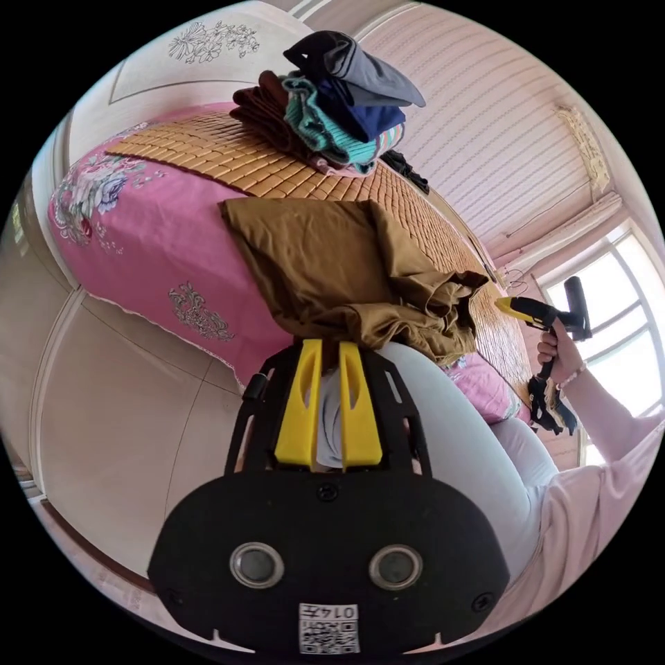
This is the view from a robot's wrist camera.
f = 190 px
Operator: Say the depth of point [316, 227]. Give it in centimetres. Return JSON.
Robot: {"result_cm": 19}
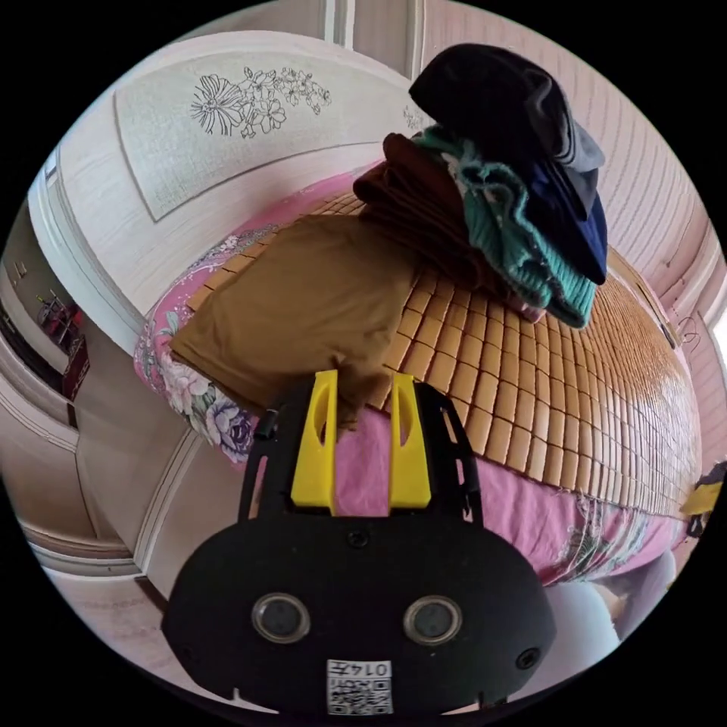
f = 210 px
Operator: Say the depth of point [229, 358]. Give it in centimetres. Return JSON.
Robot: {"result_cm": 16}
